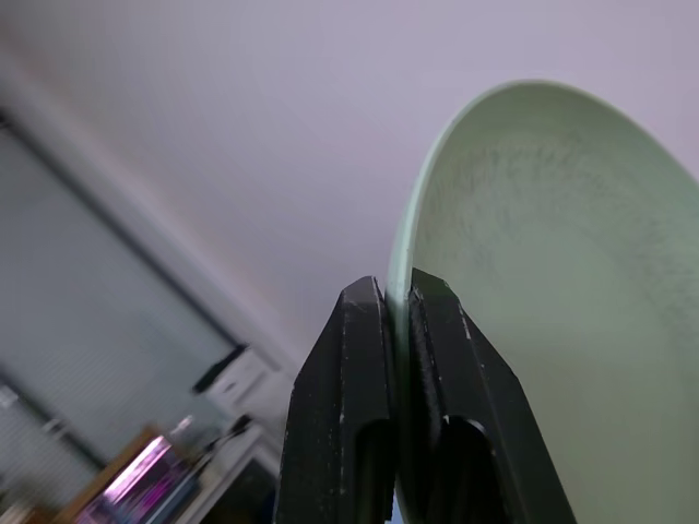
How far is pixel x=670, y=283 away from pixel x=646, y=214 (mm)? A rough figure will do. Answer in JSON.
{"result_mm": 33}

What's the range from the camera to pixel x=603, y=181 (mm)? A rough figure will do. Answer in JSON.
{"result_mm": 176}

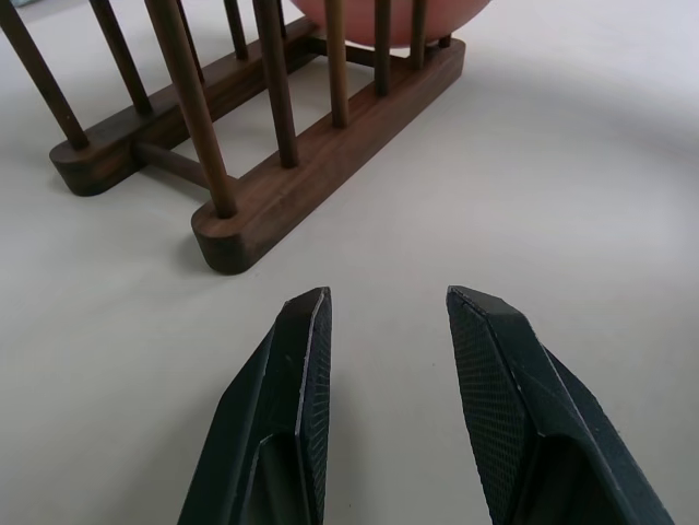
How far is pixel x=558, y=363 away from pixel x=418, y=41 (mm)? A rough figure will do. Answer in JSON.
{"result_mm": 215}

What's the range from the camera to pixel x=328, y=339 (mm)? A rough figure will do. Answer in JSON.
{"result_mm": 91}

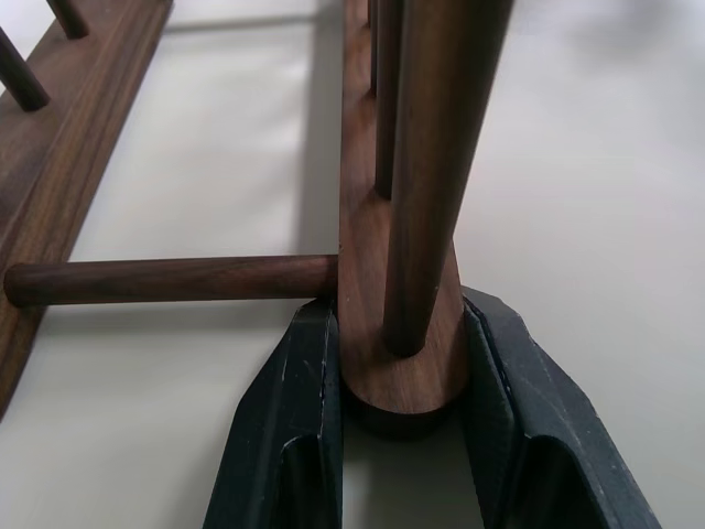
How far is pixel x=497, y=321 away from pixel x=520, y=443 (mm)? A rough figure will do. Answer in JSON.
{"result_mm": 23}

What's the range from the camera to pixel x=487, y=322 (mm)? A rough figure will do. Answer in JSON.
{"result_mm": 76}

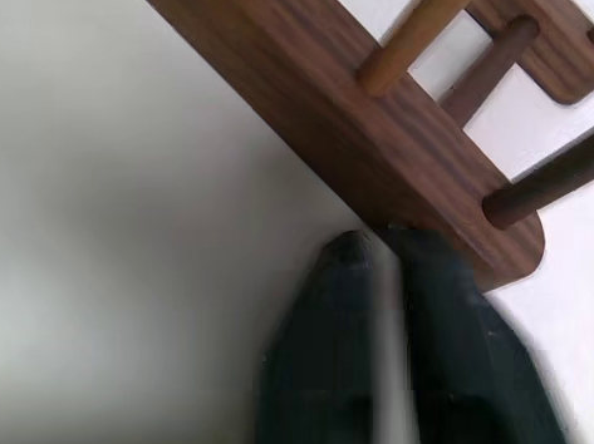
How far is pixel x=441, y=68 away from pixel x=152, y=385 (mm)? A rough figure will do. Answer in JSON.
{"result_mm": 124}

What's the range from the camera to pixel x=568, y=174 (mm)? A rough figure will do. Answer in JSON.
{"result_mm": 85}

